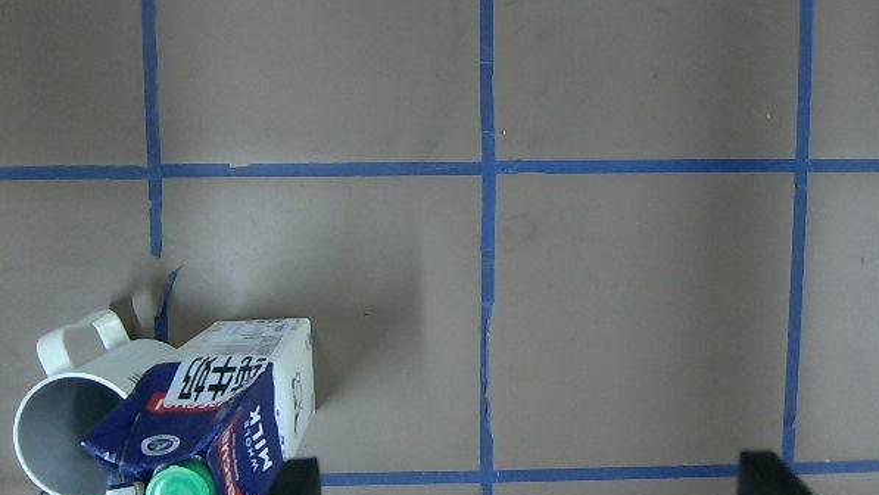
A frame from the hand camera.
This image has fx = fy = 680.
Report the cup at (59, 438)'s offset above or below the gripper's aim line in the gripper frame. The TCP, moving up or down in the end effector's frame to center on the cup at (59, 438), needs to go 11.6 cm down.
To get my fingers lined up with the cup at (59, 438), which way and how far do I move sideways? It's 28.6 cm left.
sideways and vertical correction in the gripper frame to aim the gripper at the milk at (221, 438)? It's 13.8 cm left and 6.9 cm down in the gripper's frame.
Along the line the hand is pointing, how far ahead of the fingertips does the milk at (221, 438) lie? Roughly 17.2 cm ahead of the tips.
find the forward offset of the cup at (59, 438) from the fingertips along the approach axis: That'd be 27.7 cm.
